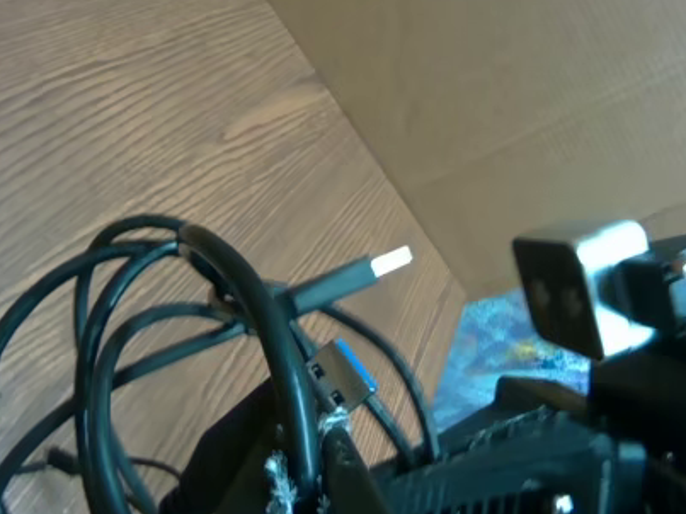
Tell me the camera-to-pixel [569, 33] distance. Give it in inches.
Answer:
25.5
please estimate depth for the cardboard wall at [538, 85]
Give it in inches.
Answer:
27.3
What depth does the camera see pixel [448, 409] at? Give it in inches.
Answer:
41.9
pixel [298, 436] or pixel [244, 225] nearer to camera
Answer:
pixel [298, 436]
